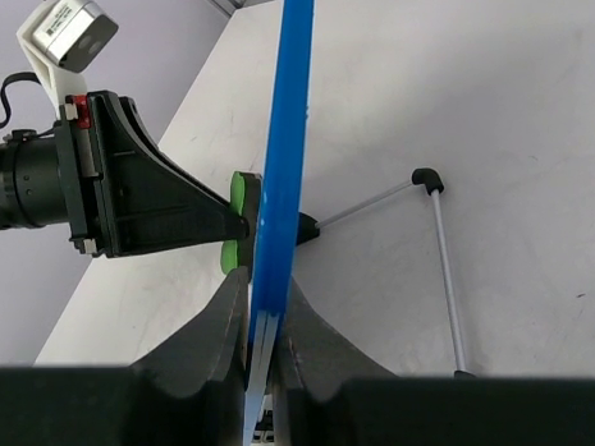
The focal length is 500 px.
how far away is point (150,15) from the camera in this shot
around 27.8 in
How far are point (293,332) and point (571,344) from each other?
around 7.8 in
Estimate how far point (209,355) lies from point (585,129) in the physical scene.
around 10.9 in
